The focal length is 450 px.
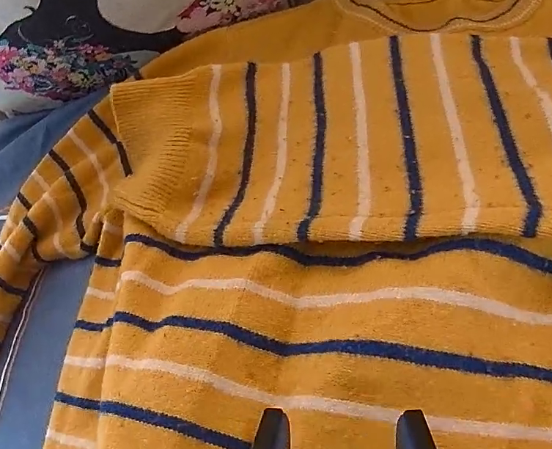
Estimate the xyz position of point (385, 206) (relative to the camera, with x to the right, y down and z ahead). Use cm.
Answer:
(4.2, -0.7, 16.7)

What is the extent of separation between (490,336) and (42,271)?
269mm

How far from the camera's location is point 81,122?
12.36 inches

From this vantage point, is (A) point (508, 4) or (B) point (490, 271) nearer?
(B) point (490, 271)

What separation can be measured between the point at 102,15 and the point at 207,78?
0.421 ft

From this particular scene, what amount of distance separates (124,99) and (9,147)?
232mm

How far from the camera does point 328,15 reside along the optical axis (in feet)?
0.938

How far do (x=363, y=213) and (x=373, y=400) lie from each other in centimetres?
7.2

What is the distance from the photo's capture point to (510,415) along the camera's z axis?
0.376ft

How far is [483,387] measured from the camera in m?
0.121

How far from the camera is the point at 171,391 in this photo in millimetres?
146

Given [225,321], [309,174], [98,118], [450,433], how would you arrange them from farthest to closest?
[98,118], [309,174], [225,321], [450,433]

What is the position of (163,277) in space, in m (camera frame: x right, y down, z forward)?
(-0.051, 0.023, 0.197)

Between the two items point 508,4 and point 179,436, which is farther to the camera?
point 508,4

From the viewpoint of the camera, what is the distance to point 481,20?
229 millimetres

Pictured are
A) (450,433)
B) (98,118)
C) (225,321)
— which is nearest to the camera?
(450,433)

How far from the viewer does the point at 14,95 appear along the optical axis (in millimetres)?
371

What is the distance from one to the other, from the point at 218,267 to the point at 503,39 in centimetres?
18.1

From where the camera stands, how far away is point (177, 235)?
0.669 ft

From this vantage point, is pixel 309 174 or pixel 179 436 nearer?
pixel 179 436

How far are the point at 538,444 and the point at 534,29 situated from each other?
0.214 metres

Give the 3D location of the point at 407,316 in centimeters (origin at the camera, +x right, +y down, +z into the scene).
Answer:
(4.1, 2.9, 13.4)

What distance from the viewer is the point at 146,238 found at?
0.212 metres
